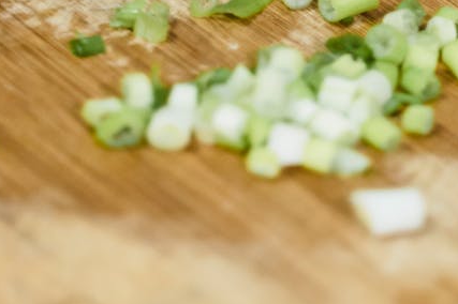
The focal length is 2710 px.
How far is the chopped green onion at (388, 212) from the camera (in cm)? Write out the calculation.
Endpoints: (353, 211), (427, 209)
True size ≈ 2.0 cm
Apparent size = √((427 - 353)² + (211 - 209)²) = 74 px
Depth = focal length × true size / apparent size = 2710 × 2.0 / 74 = 73.2 cm
